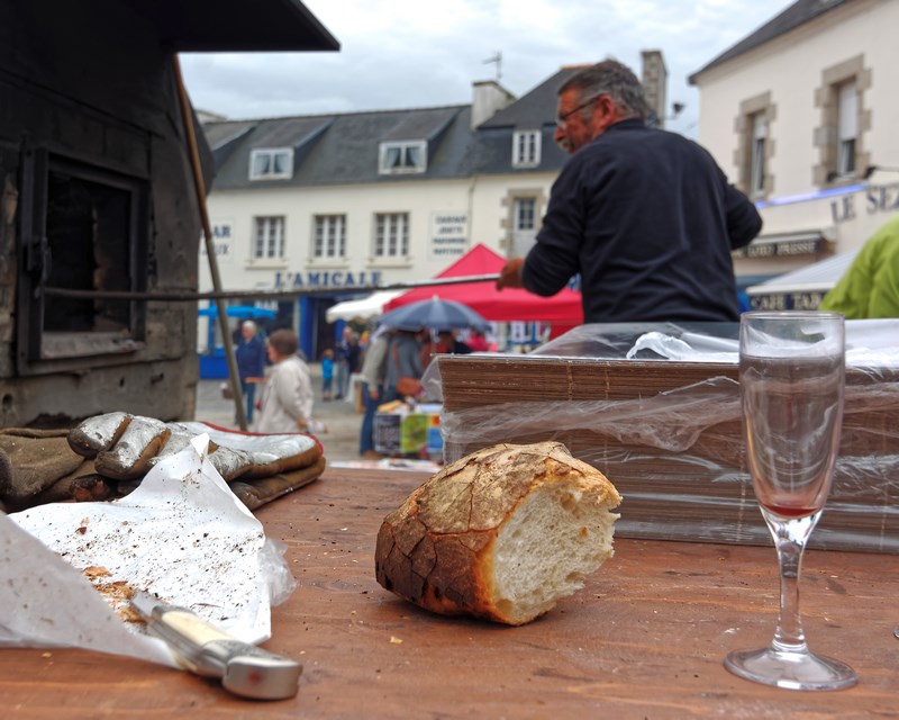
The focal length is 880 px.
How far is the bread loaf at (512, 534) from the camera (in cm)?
117.6
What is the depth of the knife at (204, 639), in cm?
86.6
